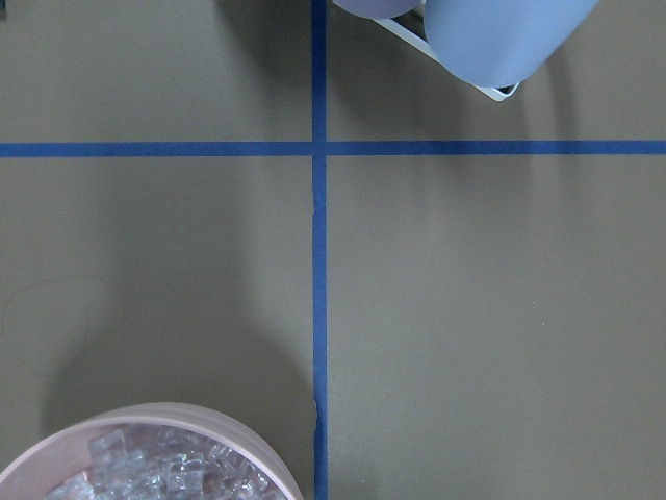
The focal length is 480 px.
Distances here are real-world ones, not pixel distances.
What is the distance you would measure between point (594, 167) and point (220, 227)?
27.5 cm

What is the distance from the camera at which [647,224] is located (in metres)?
0.353

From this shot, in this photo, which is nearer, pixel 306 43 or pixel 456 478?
pixel 306 43

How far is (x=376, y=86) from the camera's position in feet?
1.121

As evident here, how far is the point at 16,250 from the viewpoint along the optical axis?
34.5cm

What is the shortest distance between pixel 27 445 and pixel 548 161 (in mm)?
436

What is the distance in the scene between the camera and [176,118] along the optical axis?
34.0 cm

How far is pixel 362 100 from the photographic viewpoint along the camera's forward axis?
0.342 metres

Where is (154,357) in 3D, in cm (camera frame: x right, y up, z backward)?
(-13.2, -8.0, -35.2)

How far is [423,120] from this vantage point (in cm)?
34.4

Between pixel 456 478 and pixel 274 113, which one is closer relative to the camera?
pixel 274 113

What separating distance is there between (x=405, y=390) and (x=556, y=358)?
0.115 m

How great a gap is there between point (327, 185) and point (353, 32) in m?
0.109

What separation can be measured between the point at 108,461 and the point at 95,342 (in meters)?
0.084

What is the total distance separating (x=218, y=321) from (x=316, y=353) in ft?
0.250

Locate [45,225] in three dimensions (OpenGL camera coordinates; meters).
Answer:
(-0.207, 0.016, -0.344)

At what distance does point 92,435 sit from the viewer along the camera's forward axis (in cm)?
31.1

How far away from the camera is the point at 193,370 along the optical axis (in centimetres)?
35.3

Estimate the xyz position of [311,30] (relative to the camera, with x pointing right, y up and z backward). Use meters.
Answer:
(-0.016, 0.153, -0.338)

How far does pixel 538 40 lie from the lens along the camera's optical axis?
0.777ft
